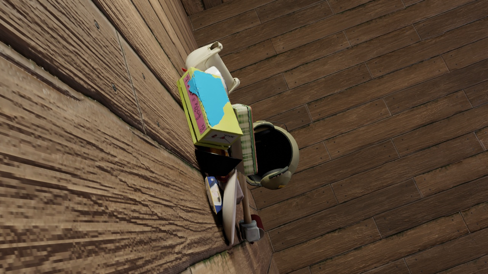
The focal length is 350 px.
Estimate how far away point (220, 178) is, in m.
1.008
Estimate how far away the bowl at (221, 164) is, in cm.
88.6
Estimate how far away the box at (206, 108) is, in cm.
97.6
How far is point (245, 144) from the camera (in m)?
1.015
